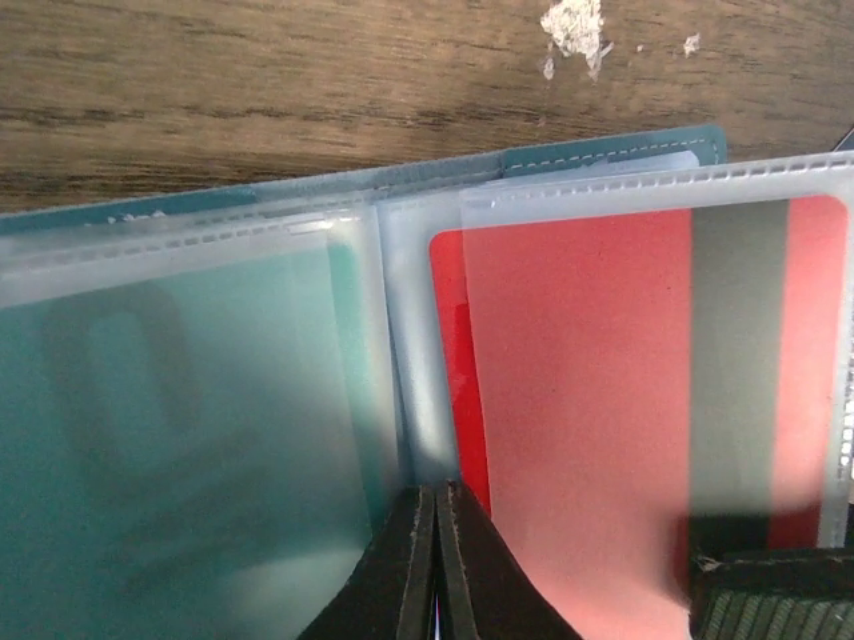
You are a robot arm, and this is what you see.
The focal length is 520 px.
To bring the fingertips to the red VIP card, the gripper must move 3.3 centimetres to the right, 3.1 centimetres up and 0.2 centimetres forward.
